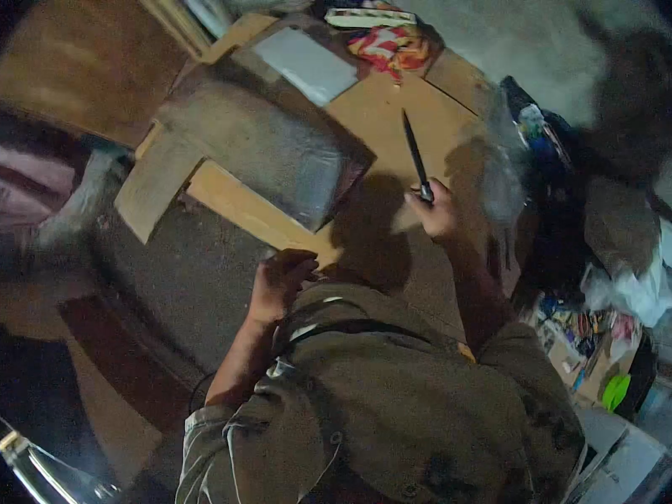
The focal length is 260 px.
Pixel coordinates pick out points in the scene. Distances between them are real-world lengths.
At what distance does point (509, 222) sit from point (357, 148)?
1.347ft

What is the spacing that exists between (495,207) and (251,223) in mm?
562

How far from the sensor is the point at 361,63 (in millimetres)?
495

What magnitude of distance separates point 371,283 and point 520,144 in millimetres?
555

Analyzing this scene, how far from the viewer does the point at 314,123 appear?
1.583ft

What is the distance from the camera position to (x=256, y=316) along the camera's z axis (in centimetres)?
34.5

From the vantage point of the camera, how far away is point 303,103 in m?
0.479

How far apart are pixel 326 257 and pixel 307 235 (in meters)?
0.059

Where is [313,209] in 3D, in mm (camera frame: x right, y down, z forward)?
(-42, -79, 476)

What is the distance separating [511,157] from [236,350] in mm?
739

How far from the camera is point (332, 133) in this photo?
1.603ft

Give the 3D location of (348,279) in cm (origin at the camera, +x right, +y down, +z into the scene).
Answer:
(2.6, 5.6, 51.6)

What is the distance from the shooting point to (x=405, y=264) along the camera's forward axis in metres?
0.513

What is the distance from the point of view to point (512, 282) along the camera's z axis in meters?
0.545

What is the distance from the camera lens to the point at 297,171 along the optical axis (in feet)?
1.546

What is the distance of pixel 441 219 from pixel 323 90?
0.364 m

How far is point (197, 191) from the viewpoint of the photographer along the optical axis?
1.628 ft

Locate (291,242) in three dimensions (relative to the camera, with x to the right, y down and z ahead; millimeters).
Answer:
(-91, -19, 527)
